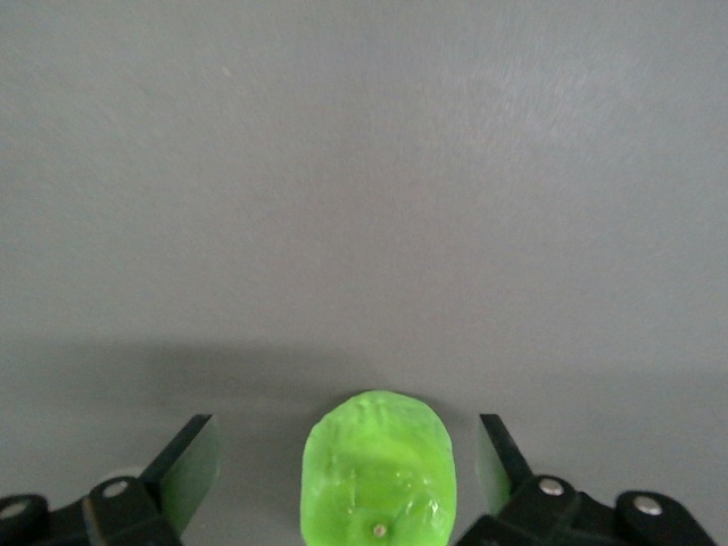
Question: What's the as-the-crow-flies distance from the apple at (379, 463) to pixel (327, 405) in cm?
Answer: 7.2 cm

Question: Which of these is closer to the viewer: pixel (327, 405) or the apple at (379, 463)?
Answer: the apple at (379, 463)

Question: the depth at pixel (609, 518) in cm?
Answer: 9.9 cm

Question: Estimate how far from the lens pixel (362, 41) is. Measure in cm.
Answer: 22.5 cm

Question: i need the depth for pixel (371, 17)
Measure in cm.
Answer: 22.4 cm

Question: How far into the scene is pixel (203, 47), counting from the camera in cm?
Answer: 22.6 cm

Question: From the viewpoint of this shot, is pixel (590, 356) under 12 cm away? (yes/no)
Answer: no

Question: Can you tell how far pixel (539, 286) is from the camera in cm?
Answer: 23.2 cm

